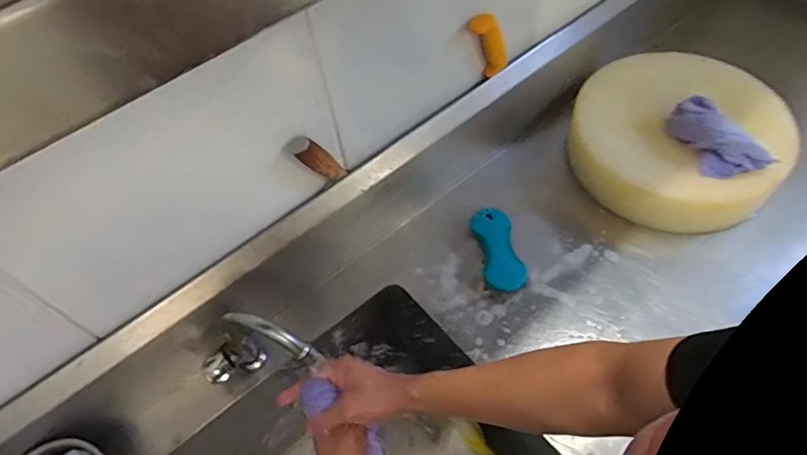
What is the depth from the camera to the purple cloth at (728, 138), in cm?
85.4
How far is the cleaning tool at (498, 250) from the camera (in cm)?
87.0
